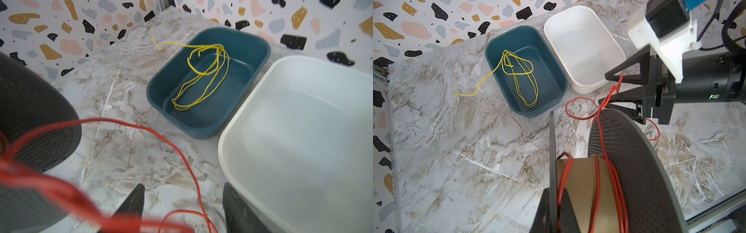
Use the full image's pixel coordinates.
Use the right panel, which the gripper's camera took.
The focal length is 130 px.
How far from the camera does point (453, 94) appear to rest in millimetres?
403

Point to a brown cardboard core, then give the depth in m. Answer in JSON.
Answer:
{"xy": [581, 181], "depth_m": 0.125}

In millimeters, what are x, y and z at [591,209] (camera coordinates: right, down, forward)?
(30, 70, 113)

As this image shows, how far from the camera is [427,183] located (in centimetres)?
34.5

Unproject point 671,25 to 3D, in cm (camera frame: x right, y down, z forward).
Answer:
(11.2, -8.9, 12.8)

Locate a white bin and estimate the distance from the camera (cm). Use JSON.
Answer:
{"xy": [593, 86], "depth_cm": 35.3}

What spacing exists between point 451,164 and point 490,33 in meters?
0.412

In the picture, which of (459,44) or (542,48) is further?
(459,44)

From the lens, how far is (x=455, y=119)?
38.4 centimetres

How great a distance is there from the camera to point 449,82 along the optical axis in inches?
16.26

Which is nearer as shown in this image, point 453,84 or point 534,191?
point 534,191

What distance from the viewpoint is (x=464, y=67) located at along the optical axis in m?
0.426

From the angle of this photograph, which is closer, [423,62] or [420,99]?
[420,99]

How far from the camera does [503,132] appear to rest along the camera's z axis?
373 millimetres

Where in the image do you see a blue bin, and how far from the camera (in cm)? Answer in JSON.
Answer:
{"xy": [492, 66], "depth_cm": 35.0}

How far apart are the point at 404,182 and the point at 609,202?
1.687ft

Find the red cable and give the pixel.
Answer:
(598, 182)

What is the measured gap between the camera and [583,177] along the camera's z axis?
0.419 ft

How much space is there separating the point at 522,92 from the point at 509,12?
0.282 meters

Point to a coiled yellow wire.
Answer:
(526, 80)

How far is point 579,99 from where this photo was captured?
394mm

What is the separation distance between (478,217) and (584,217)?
1.112 feet
